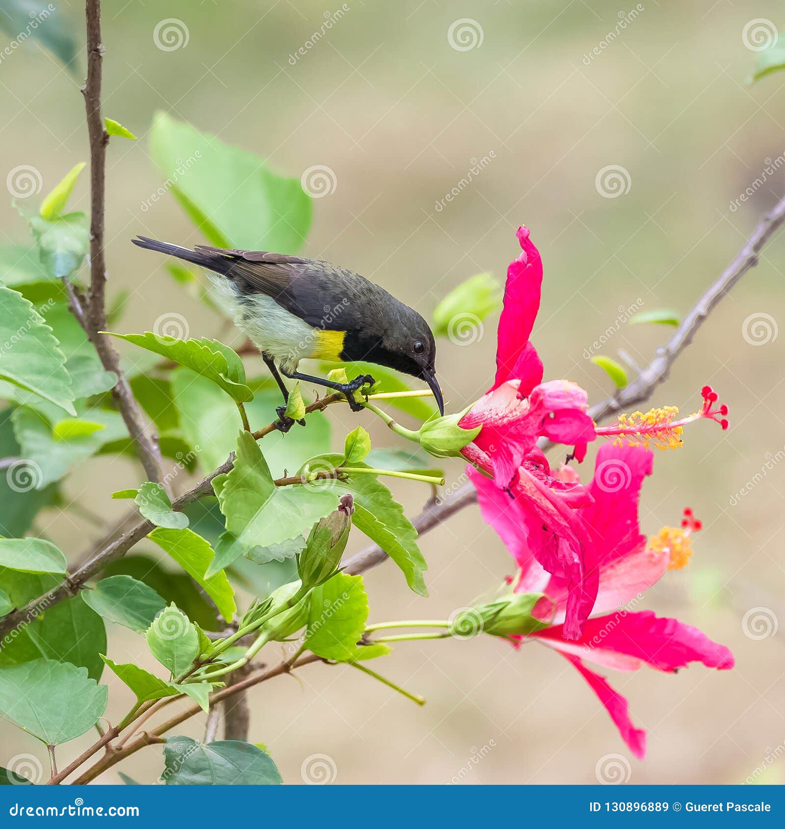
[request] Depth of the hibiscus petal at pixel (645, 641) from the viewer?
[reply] I'd say 30.2 centimeters.
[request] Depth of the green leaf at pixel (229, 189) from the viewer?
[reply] I'd say 39.7 centimeters.
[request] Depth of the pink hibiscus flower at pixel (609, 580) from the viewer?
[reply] I'd say 31.9 centimeters.
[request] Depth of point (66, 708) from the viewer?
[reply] I'd say 29.7 centimeters.
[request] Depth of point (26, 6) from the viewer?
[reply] I'd say 33.7 centimeters.
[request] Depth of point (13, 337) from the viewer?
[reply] I'd say 26.7 centimeters.
